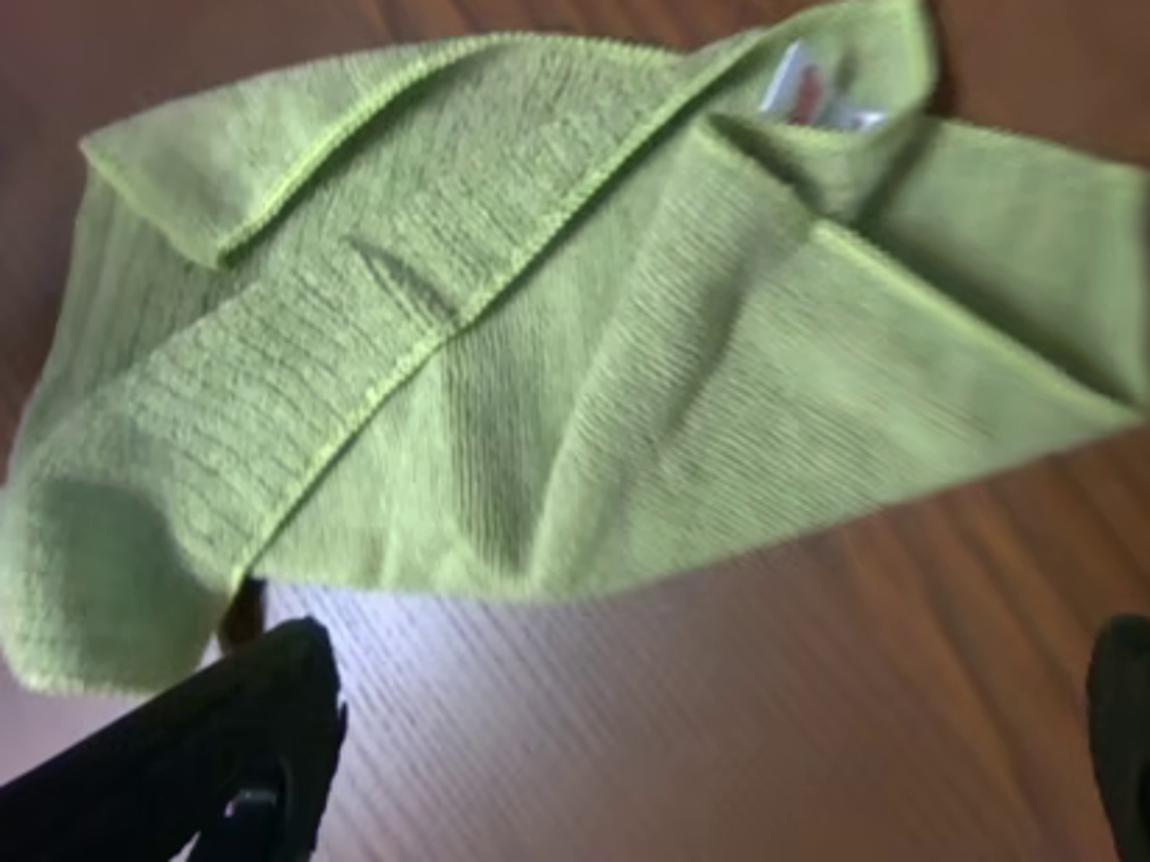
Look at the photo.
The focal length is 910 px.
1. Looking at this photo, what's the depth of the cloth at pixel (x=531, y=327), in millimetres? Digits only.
242
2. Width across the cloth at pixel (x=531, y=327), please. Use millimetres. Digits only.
152
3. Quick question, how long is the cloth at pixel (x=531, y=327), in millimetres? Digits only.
322
